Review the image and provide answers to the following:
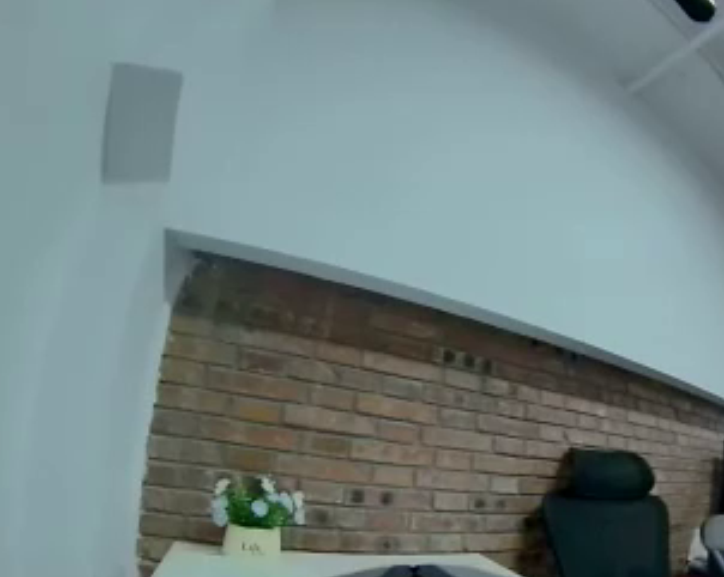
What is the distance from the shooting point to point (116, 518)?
56.1 centimetres

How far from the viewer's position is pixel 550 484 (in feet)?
3.038

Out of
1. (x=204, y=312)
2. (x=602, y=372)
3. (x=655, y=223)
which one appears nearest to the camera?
(x=204, y=312)

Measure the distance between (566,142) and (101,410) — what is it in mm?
1590

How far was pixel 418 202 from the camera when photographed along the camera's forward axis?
3.045ft

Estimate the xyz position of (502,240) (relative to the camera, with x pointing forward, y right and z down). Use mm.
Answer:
(974, 382, -143)

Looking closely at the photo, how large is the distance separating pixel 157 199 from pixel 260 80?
0.433 metres

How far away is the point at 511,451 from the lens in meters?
0.933

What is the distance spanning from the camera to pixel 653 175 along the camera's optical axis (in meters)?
1.433

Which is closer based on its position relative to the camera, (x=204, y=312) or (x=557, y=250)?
(x=204, y=312)

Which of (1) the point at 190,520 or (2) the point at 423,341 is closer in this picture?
(1) the point at 190,520

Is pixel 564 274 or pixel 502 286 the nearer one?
pixel 502 286

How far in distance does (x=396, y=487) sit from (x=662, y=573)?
912mm

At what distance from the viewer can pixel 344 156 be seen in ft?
2.976

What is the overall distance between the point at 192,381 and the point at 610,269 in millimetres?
1313

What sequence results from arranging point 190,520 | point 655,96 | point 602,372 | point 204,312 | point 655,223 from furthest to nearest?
point 655,96 > point 655,223 > point 602,372 > point 204,312 > point 190,520

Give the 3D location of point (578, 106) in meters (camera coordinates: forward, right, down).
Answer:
(1.375, 0.882, -0.823)

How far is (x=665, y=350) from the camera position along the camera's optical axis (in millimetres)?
1089

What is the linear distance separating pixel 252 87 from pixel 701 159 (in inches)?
103.27

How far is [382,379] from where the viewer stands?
90.8cm

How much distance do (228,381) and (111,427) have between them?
0.285 meters

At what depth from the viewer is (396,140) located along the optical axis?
3.196 ft

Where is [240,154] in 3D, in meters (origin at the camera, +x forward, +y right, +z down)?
(0.831, -0.275, -0.312)
